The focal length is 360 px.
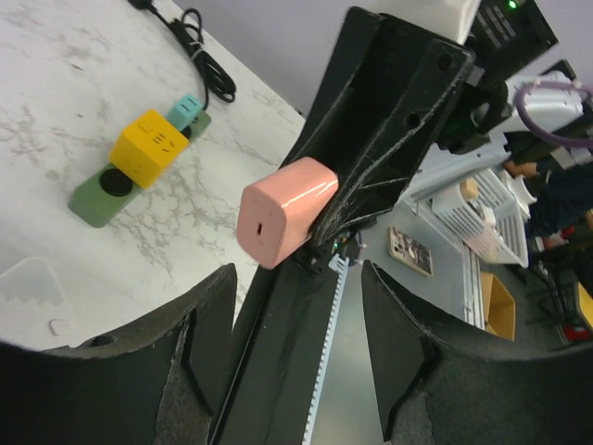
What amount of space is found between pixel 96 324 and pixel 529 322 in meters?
3.450

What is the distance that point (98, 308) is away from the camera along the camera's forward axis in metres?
0.391

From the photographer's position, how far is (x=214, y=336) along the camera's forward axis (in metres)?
0.110

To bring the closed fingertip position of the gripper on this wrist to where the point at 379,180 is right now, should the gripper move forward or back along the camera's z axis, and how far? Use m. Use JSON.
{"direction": "forward", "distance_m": 0.061}

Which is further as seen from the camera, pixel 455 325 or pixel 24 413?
pixel 455 325

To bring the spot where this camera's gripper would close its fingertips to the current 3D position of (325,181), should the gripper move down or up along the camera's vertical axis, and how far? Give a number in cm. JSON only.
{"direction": "up", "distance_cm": 3.9}

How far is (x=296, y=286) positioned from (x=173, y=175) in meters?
0.249

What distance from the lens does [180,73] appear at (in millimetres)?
608

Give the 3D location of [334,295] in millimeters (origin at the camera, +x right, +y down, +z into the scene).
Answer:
(55, 122, 621)

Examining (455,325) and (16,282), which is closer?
(455,325)

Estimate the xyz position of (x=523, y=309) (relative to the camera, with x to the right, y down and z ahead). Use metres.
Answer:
(1.854, 0.715, 3.019)

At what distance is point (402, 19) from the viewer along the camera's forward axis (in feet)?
0.659

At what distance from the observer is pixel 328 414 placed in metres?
0.519

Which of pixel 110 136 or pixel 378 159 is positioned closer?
pixel 378 159

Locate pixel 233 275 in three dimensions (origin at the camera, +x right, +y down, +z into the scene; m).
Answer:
(-0.026, 0.020, 0.137)

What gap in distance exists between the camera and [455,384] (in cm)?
5.5

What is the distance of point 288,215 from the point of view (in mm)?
156

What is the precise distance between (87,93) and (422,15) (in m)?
0.461

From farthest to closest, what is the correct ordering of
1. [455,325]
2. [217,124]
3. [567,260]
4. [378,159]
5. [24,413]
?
[567,260], [217,124], [378,159], [455,325], [24,413]

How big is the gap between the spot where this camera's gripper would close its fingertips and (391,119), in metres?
0.099

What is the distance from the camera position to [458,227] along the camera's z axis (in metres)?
1.004

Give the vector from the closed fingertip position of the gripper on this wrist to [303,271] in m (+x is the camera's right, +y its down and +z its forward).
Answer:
(0.004, 0.059, 0.450)

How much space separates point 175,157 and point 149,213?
0.305ft

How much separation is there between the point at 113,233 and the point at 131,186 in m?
0.059

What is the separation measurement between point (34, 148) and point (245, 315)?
1.071 feet

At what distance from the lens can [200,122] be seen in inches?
21.71

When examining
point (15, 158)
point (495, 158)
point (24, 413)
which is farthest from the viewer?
point (495, 158)
